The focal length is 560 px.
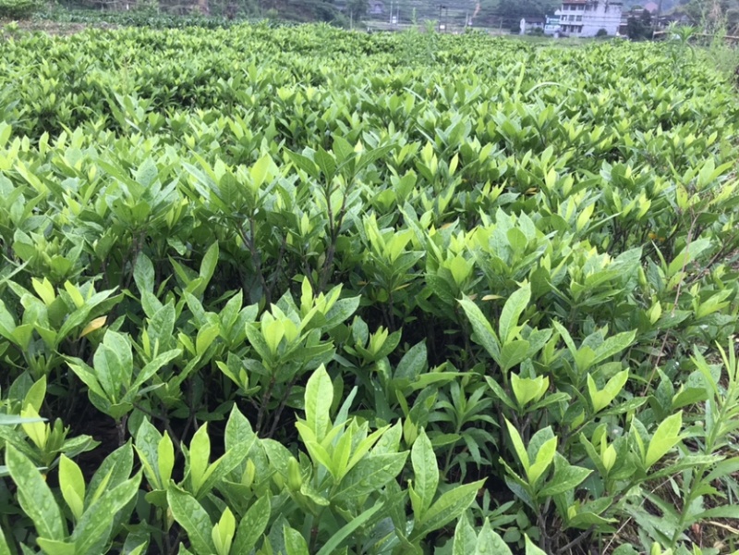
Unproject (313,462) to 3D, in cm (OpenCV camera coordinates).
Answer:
(-10, 35, 105)

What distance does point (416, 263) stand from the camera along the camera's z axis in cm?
179

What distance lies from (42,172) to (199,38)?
7.66 meters

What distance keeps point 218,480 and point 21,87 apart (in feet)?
14.0

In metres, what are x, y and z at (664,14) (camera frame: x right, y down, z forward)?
(17.98, -16.01, 33.97)

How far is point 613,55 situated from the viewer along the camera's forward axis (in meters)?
8.83

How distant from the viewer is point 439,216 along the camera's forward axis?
2199 mm

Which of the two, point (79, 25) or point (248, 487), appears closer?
point (248, 487)

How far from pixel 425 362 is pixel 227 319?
559 millimetres

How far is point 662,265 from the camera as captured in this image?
1.92 metres

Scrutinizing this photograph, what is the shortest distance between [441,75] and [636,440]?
484cm

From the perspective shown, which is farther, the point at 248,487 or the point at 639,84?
the point at 639,84

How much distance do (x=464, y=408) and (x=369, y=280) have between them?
0.53 meters

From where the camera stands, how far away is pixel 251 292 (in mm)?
1860

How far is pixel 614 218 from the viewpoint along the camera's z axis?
2328 mm

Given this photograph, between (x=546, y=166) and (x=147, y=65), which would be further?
(x=147, y=65)

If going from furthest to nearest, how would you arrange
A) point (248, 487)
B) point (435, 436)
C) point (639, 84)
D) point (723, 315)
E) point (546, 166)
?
point (639, 84)
point (546, 166)
point (723, 315)
point (435, 436)
point (248, 487)

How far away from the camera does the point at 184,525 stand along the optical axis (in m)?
0.93

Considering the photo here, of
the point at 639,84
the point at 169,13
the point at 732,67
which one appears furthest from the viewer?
the point at 169,13

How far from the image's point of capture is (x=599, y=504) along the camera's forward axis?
126 cm

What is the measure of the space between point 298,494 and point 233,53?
7.17 m

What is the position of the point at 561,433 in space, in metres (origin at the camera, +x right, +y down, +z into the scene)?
(0.55, 0.44, 1.59)

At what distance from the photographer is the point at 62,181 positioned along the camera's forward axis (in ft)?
6.95
